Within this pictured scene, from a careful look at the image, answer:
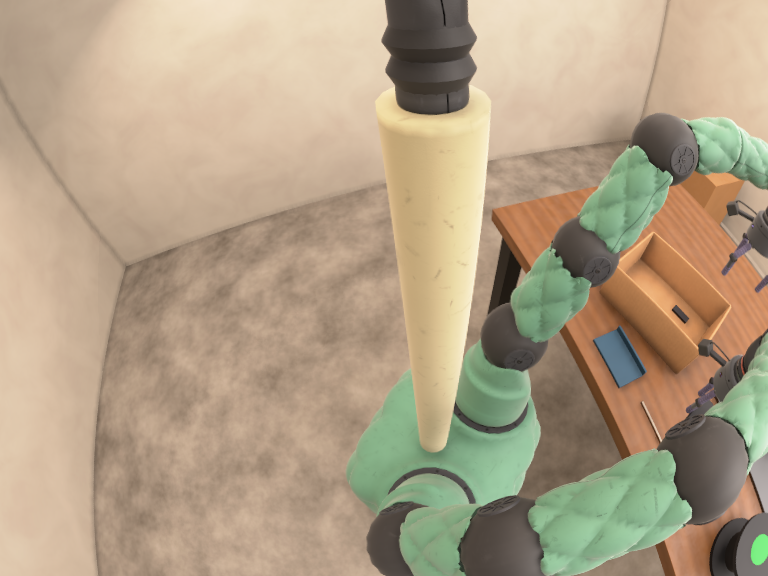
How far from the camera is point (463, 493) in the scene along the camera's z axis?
1.761 ft

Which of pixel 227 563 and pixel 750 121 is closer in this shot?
pixel 227 563

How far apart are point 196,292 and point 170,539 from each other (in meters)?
1.586

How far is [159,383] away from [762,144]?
2.609 m

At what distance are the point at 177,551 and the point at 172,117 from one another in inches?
96.72

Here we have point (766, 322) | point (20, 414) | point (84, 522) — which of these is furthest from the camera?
point (84, 522)

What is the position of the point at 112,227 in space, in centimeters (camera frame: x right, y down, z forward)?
(-210.4, -46.9, 224.9)

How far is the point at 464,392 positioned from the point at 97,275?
2.778 metres

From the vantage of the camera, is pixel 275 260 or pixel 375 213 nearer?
pixel 275 260

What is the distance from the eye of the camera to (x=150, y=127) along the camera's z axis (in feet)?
5.957

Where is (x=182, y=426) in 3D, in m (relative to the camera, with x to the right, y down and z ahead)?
(-1.114, 0.766, 1.701)

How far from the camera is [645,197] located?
36.8 cm

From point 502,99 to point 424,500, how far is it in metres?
2.627

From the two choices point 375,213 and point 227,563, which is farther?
point 375,213

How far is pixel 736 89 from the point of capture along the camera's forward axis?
1473 millimetres

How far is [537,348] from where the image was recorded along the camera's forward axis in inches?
20.62

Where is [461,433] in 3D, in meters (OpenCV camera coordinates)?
(0.143, 0.269, 0.627)

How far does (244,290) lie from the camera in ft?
7.302

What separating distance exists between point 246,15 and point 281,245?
151.5 cm

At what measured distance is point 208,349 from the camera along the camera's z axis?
6.518 feet

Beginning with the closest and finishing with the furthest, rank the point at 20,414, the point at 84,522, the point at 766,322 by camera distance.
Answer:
the point at 766,322
the point at 20,414
the point at 84,522

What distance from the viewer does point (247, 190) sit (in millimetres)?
2419

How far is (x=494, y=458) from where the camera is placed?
0.606 meters
